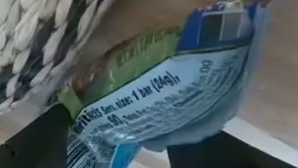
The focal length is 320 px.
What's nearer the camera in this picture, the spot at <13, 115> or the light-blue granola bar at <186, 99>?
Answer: I'd say the light-blue granola bar at <186, 99>.
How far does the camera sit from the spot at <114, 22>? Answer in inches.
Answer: 3.7 in.
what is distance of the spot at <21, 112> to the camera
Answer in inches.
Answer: The camera is 5.0 in from the spot at <21, 112>.
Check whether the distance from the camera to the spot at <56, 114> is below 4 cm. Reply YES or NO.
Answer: NO
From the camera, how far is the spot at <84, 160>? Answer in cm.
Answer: Approximately 10.1 cm.
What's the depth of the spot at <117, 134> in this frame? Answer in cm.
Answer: Estimated at 9.2 cm.
